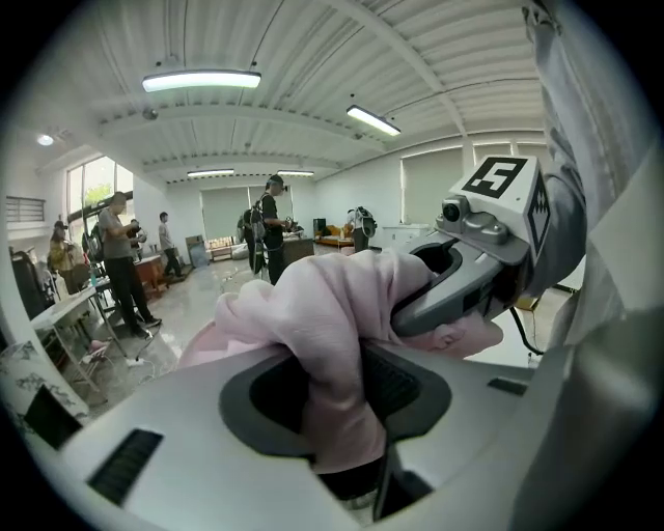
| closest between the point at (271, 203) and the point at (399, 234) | The point at (271, 203) |
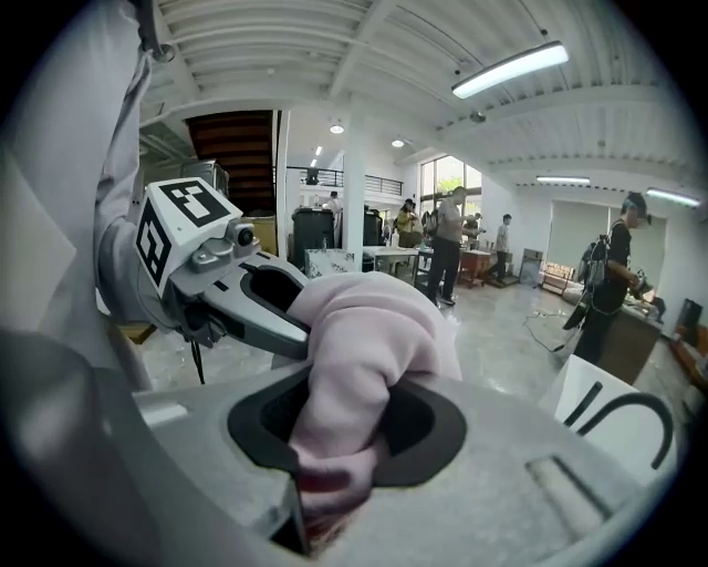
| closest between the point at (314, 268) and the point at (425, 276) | The point at (314, 268) |
